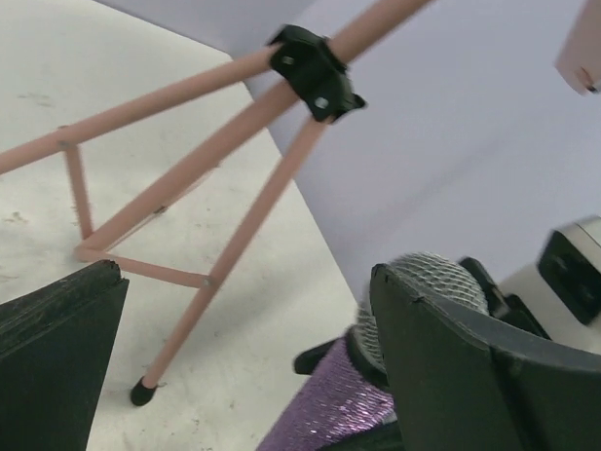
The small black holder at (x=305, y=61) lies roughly fifteen centimetres from the fingertips.
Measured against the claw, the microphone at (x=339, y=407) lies right.
